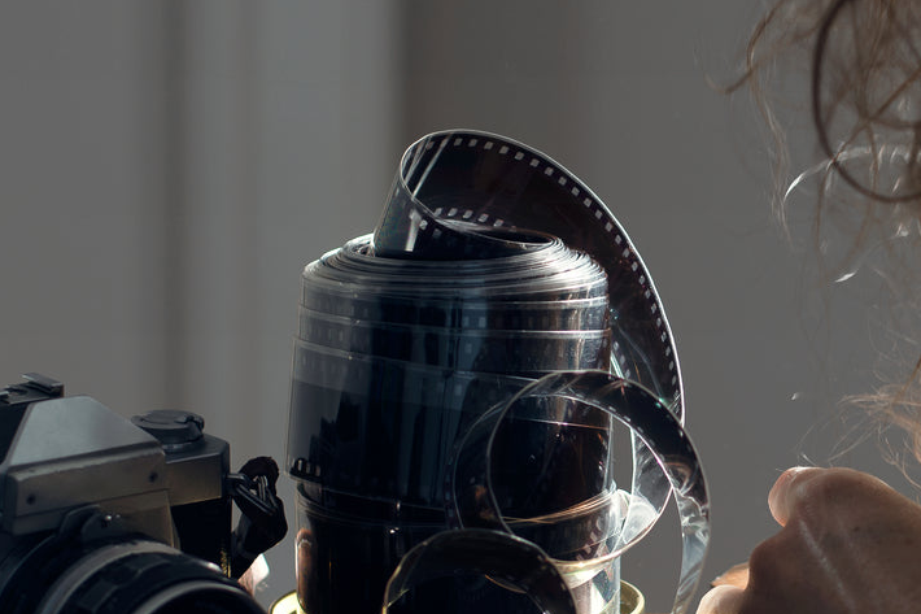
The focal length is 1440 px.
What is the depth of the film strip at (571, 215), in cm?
79.1
